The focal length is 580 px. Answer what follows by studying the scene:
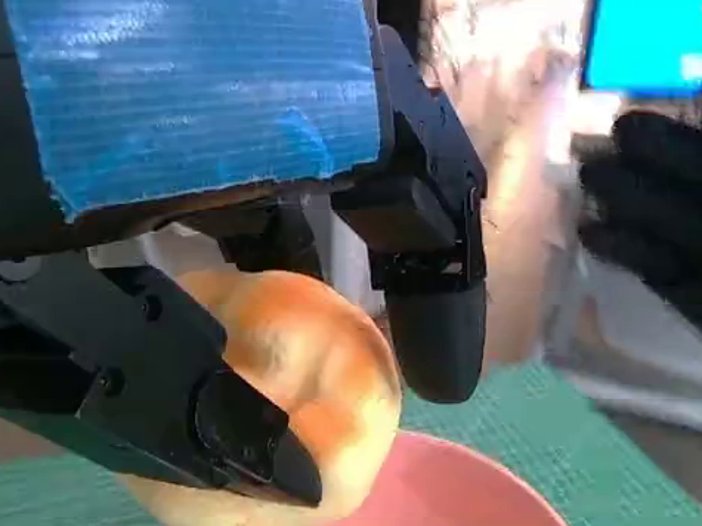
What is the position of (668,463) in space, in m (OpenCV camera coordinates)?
(0.811, 0.511, 1.431)

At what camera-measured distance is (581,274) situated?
113.9cm

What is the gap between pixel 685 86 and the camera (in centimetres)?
119.2

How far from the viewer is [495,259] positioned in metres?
2.02

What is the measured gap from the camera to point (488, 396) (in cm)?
52.3

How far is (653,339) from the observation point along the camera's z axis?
1.09 meters

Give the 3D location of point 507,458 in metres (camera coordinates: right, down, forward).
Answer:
(0.124, 0.154, 0.450)

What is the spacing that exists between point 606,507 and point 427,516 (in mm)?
158

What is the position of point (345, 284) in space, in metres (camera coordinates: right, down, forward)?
(-0.015, 0.060, 1.641)

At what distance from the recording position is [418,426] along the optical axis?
0.48 meters

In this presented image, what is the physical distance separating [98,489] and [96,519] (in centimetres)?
2.7

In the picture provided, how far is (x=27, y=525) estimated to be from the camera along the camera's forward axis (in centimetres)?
38.2

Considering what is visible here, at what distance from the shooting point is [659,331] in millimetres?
1080

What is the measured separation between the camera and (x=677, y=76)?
1.19 m

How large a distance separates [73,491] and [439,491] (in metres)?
0.26
